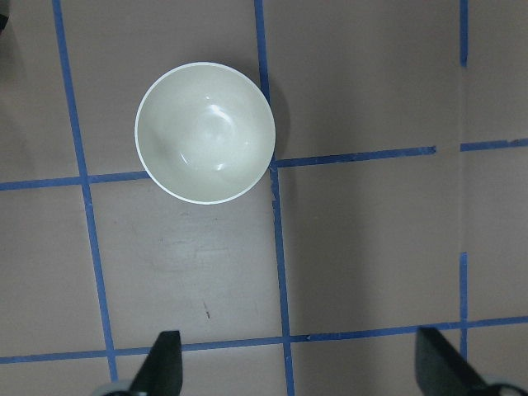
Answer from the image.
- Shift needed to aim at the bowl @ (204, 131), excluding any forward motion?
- left 92 mm / up 105 mm
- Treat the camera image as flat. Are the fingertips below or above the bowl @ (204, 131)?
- below
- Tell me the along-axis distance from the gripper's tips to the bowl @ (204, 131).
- 325 mm
